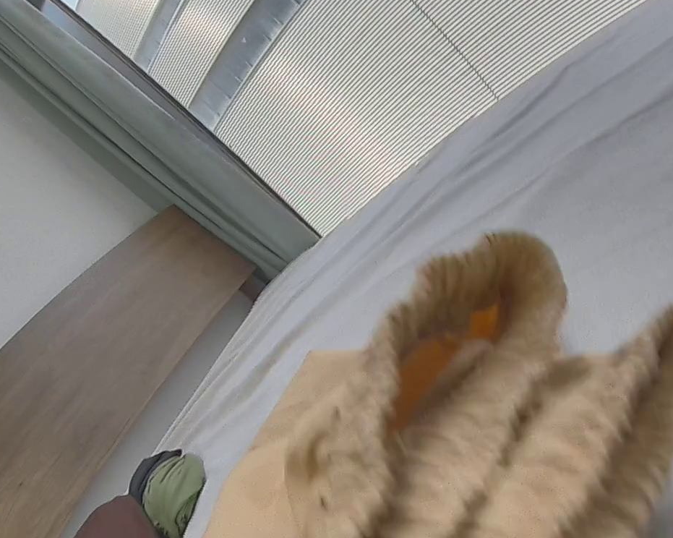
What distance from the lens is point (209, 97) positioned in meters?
1.23

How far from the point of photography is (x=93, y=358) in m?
0.89

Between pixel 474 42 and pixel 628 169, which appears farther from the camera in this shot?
pixel 474 42

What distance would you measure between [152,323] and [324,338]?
831 millimetres

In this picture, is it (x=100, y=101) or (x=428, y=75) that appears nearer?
(x=428, y=75)

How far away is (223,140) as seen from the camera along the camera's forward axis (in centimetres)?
128.9

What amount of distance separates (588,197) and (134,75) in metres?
1.49

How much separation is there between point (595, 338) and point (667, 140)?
165mm

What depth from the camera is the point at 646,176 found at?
0.18 metres

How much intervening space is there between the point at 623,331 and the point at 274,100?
47.86 inches

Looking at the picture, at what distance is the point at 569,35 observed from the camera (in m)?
0.81

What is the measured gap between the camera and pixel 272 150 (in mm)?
1247

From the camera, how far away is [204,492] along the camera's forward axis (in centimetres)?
37.1

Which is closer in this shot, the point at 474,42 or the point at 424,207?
the point at 424,207

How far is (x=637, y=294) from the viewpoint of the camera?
5.07 inches

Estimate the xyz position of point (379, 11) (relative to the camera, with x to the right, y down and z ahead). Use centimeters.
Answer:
(10.1, -69.8, 94.1)

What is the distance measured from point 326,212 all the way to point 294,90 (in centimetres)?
40.3

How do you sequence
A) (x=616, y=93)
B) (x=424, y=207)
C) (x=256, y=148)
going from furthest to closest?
(x=256, y=148), (x=424, y=207), (x=616, y=93)

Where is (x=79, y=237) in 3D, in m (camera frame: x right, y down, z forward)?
(-0.837, -0.134, 1.126)

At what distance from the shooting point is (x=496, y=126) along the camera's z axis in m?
0.57

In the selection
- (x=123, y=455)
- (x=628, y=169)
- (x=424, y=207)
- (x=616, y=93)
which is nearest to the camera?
(x=628, y=169)

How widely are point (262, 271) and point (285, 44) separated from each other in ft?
2.48

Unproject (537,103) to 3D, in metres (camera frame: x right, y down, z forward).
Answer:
(0.291, -0.261, 0.510)
